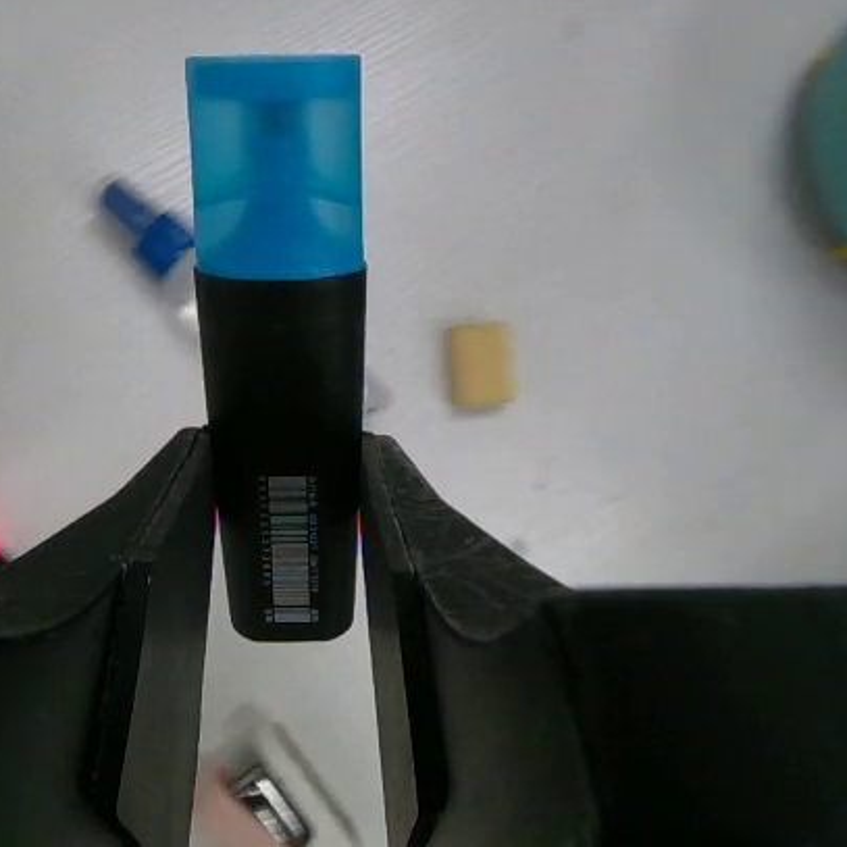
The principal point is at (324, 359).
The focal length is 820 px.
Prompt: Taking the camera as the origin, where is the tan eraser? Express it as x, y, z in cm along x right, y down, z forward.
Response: (6.0, -0.5, 32.2)

